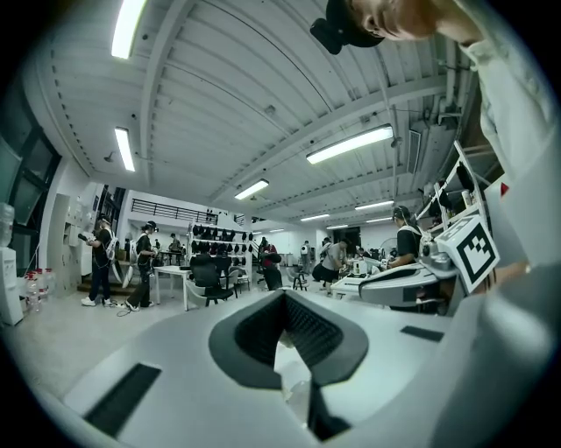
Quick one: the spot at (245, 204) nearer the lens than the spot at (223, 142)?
no
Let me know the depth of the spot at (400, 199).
~3.30m
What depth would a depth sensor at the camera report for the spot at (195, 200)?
~3.69m
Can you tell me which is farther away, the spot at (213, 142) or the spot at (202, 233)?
the spot at (202, 233)
